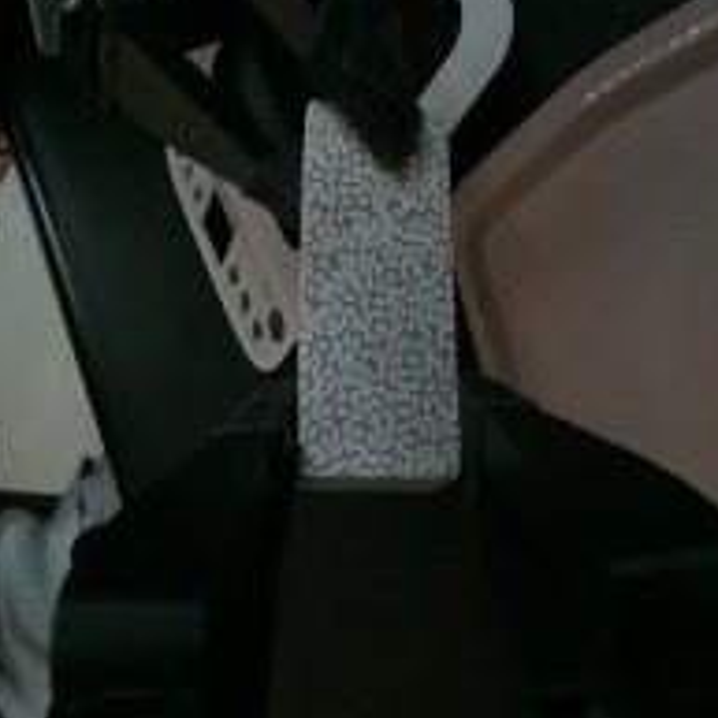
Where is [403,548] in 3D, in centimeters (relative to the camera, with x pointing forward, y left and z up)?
(25.9, -1.9, -6.2)

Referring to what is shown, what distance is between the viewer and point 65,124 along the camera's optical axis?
1.357 feet

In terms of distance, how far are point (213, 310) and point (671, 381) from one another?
0.22 m

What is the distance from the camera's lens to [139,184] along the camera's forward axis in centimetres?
36.1

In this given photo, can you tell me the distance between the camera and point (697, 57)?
199mm

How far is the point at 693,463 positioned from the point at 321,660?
172mm

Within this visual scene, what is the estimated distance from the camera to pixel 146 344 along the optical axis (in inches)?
13.60

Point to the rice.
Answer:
(385,321)

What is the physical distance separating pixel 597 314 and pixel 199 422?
20.6 cm

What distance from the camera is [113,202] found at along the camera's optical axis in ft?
1.23

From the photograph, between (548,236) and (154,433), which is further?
(154,433)

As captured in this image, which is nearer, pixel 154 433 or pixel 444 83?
pixel 444 83

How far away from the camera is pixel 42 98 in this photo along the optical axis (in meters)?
0.43

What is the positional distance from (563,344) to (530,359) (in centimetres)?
1.3

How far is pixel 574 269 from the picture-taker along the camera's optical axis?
221 mm

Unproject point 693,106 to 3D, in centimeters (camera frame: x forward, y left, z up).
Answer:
(20.3, -11.7, 6.6)

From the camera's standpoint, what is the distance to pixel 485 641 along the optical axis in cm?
23.8
